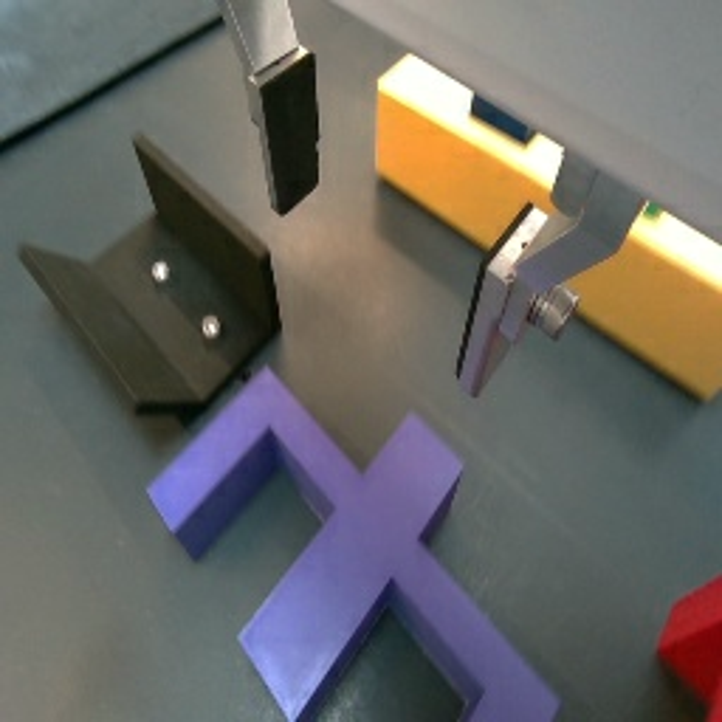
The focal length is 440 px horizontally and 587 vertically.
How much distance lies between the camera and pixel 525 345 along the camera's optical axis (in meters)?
0.255

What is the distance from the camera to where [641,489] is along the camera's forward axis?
215 mm

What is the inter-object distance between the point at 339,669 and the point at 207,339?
0.151m

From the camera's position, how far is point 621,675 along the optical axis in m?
0.179

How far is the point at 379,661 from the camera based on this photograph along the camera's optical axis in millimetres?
182

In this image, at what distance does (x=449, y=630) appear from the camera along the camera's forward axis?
0.526 feet

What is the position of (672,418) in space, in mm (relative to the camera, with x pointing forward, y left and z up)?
(232, -170, -23)

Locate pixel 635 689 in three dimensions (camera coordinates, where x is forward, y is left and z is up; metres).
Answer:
(0.177, -0.115, -0.100)

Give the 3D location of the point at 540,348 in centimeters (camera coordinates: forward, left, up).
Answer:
(25.4, -10.8, 0.5)

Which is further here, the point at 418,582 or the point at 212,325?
the point at 212,325

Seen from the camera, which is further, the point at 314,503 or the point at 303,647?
the point at 314,503

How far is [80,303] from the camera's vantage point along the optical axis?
0.765 feet

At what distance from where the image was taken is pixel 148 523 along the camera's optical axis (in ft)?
0.692

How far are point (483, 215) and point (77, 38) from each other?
0.355 metres

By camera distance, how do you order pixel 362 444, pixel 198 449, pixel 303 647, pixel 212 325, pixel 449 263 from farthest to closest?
pixel 449 263 → pixel 212 325 → pixel 362 444 → pixel 198 449 → pixel 303 647

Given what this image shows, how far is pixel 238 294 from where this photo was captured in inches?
10.40

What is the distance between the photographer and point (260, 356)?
25.5 cm

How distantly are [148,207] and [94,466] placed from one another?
0.155 m

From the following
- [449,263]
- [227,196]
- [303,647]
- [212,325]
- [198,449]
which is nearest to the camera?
[303,647]

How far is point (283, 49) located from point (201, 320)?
0.490 ft

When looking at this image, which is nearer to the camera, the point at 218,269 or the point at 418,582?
the point at 418,582

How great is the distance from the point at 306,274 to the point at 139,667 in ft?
0.592

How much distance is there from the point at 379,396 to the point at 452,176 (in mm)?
119
